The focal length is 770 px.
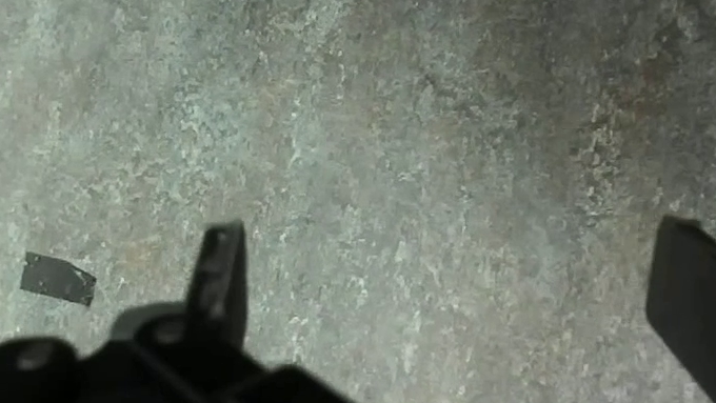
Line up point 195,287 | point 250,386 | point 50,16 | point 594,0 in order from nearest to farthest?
point 250,386, point 195,287, point 594,0, point 50,16

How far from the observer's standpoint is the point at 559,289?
34.21 inches

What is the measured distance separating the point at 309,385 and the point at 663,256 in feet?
0.312

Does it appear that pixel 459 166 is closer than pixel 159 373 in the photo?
No

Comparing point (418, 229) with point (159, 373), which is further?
point (418, 229)

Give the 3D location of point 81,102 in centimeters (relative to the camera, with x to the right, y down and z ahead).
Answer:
(-34.0, -12.2, 92.2)

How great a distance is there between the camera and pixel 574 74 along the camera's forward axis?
851 millimetres

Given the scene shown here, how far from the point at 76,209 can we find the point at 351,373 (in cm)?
38.7

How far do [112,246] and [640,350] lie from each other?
2.011 feet

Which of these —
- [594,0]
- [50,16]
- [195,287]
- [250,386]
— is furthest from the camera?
[50,16]

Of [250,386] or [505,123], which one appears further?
[505,123]

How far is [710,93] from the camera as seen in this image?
2.745 ft

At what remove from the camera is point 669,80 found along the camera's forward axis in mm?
840

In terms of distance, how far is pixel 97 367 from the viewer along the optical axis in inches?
4.49

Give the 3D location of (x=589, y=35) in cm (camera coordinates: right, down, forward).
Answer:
(24.7, -18.0, 84.6)

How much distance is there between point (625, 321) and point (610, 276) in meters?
0.051

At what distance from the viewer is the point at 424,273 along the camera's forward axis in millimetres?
885

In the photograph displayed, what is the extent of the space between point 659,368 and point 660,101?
0.933ft

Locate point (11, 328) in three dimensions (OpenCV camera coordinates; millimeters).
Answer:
(-437, 161, 953)

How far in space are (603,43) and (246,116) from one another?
1.323 ft

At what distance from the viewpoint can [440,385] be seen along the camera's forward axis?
89.1 cm

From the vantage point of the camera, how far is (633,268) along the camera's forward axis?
0.858 metres

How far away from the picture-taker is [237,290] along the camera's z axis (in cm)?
14.2
